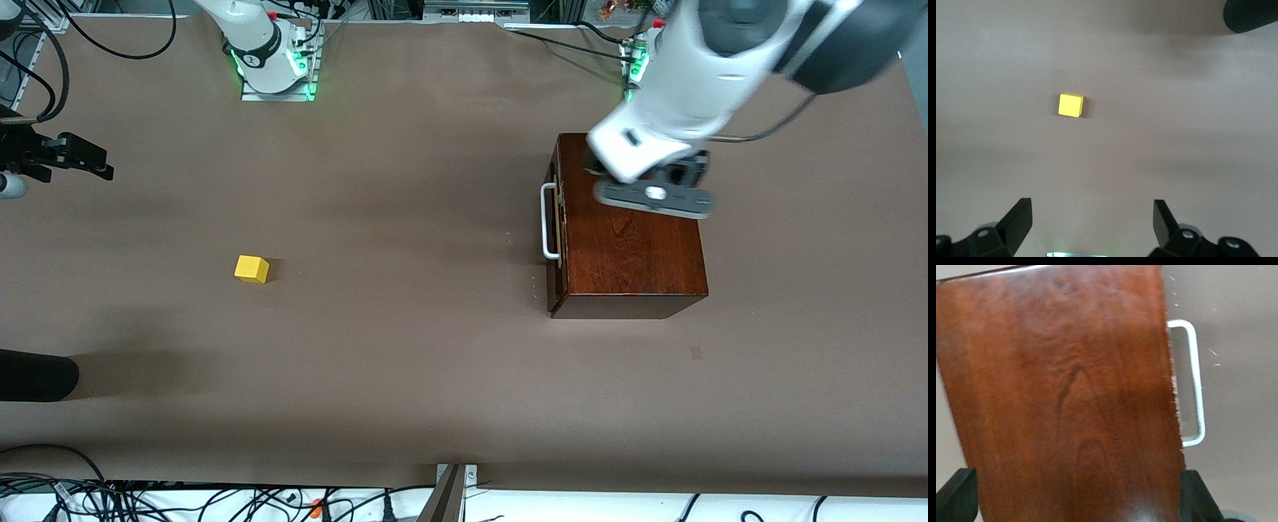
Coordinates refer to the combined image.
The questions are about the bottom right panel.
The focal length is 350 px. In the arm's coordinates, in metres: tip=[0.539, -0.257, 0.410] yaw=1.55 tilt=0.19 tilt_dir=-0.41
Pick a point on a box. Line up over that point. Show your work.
Box: at (1055, 406)
Going straight down, the gripper lands at: (1105, 354)
Offset right in the picture ≈ -0.057 m
Offset up in the picture ≈ -0.060 m
Picture right, in the arm's axes = (cos(yaw), sin(yaw)) = (cos(1.55), sin(1.55)) = (0.021, 1.000)
Picture up, in the arm's axes = (-sin(yaw), cos(yaw)) = (-1.000, 0.021)
Move = offset right × picture right + offset up × picture up = -0.057 × (0.021, 1.000) + (-0.060) × (-1.000, 0.021) = (0.059, -0.058) m
New position = tip + move = (0.539, -0.257) + (0.059, -0.058) = (0.598, -0.315) m
Distance to move = √(0.059² + (-0.058)²) = 0.083 m
Already lined up (within 0.02 m)? 0.083 ≥ 0.02, so no
